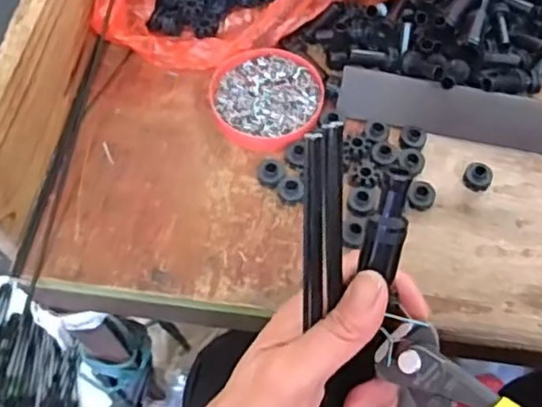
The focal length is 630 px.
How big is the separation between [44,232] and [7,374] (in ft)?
2.760

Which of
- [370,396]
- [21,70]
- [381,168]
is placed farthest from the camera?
[381,168]

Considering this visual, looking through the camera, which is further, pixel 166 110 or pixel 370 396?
pixel 166 110

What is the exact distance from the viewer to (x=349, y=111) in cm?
46.1

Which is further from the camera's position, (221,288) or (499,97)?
(499,97)

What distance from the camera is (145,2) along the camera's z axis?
484mm

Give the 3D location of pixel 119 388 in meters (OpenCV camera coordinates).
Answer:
(-0.137, 0.168, 0.592)

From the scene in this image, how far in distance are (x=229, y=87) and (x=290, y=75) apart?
0.046 metres

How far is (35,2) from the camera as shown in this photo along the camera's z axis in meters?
0.406

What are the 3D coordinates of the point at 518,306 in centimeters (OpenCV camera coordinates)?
(15.8, 6.6, 39.2)

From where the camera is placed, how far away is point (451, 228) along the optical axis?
0.422 metres

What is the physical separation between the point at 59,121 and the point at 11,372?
0.837 meters

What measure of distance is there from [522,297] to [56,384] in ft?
3.084

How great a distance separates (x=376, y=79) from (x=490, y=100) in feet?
0.275

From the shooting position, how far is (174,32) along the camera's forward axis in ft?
1.642

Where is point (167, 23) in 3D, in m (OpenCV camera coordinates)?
(-0.079, -0.139, 0.497)

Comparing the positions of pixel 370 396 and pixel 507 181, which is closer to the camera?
pixel 370 396

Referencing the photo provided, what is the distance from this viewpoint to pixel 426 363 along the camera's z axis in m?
0.274

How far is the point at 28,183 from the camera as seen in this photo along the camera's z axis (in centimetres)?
41.9

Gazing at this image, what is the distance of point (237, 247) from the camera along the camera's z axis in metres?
0.413

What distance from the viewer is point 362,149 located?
1.445ft

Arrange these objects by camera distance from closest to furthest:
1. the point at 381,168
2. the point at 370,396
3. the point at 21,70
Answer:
the point at 370,396 < the point at 21,70 < the point at 381,168

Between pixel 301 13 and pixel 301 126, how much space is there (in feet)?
0.294
